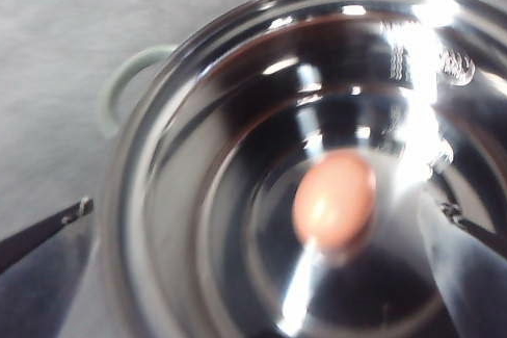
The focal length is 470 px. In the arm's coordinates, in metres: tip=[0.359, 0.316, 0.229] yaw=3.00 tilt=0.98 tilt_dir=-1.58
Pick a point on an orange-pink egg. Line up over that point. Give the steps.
Orange-pink egg: pixel (336, 198)
Spot straight below the gripper: (313, 328)
Error right in the image ≈ 0.019 m
Error up in the image ≈ 0.056 m
Image right, in the arm's axes = (cos(yaw), sin(yaw)) = (cos(3.00), sin(3.00)) = (-0.990, 0.141)
Image up, in the arm's axes = (-sin(yaw), cos(yaw)) = (-0.141, -0.990)
Move = error right · image right + error up · image up = 0.019 · (-0.990, 0.141) + 0.056 · (-0.141, -0.990) = (-0.027, -0.053) m
Target = tip + move = (0.359, 0.316) + (-0.027, -0.053) = (0.332, 0.263) m
Distance to move = √((-0.027)² + (-0.053)²) = 0.059 m
Lined up already (within 0.02 m)? 0.059 ≥ 0.02, so no
